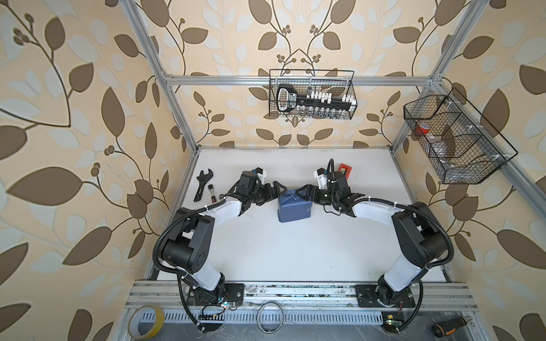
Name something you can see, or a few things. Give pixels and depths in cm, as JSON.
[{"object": "black socket set tool", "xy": [312, 104], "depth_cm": 86.9}, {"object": "red white object in basket", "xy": [423, 127], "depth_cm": 89.7}, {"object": "black adjustable wrench", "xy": [203, 178], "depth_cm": 108.0}]
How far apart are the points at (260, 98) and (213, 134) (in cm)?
36.7
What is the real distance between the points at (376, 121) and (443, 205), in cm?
50.5
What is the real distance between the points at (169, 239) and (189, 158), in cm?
85.1
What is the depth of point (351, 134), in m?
1.198
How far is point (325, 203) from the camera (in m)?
0.818
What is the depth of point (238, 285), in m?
0.780
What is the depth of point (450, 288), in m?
0.785
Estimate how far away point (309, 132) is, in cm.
118.0
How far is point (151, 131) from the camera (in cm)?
88.3
